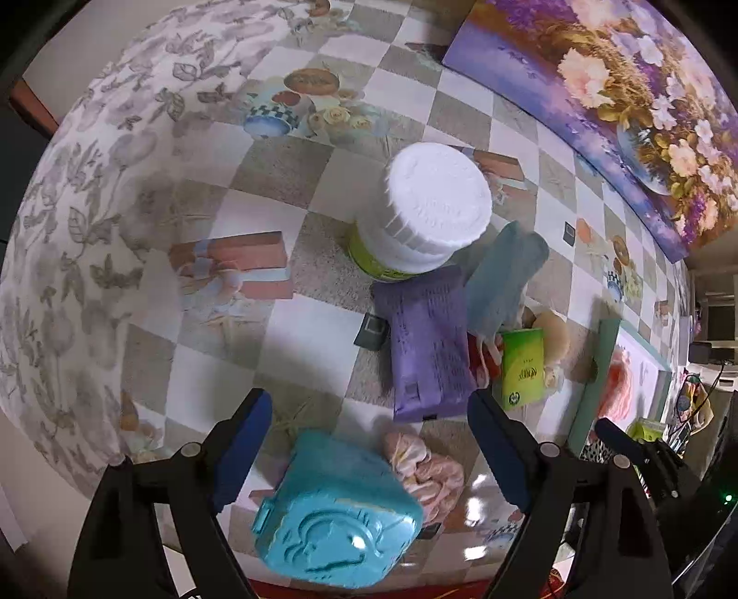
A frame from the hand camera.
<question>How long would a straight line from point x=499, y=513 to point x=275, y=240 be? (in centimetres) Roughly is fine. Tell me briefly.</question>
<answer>Point x=499, y=513 and point x=275, y=240 sit about 34 centimetres from each other.</answer>
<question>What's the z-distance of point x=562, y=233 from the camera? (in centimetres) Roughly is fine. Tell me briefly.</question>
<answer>The depth of point x=562, y=233 is 24 centimetres.</answer>
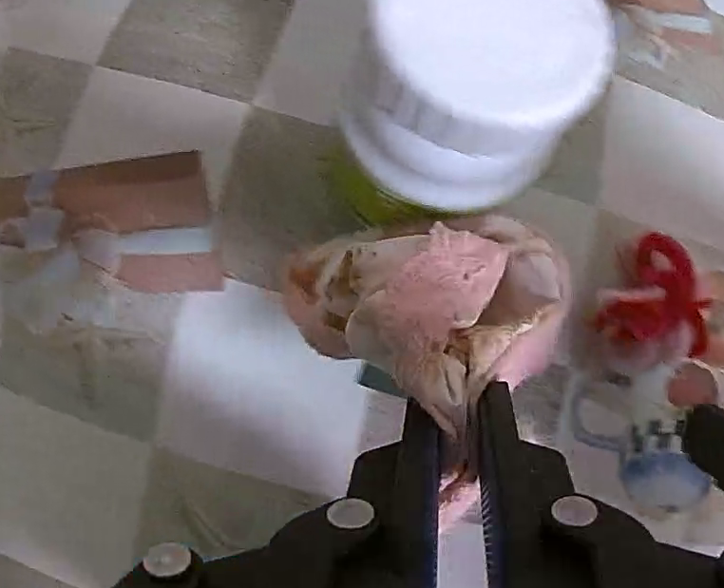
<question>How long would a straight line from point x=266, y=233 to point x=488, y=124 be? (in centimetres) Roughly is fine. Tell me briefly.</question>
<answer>Point x=266, y=233 and point x=488, y=124 sit about 11 centimetres from each other.</answer>
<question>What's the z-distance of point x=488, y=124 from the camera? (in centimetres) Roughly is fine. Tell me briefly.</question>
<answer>The depth of point x=488, y=124 is 10 centimetres.</answer>
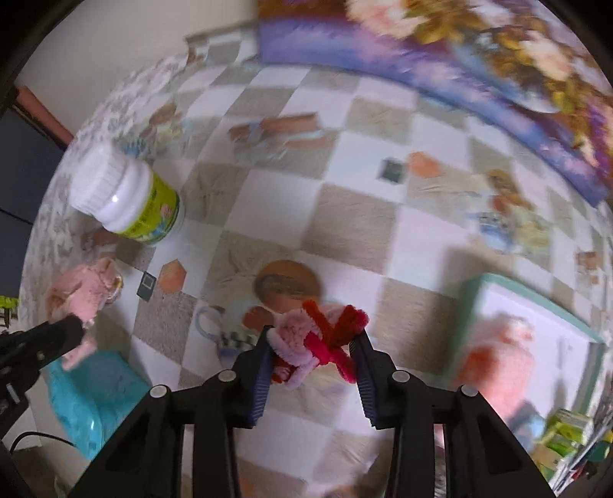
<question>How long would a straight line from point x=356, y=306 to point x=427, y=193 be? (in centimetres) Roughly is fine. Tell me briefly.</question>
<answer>Point x=356, y=306 and point x=427, y=193 sit about 11 centimetres from each other.</answer>
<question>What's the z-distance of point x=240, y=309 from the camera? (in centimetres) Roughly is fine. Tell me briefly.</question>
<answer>The depth of point x=240, y=309 is 17 centimetres.</answer>
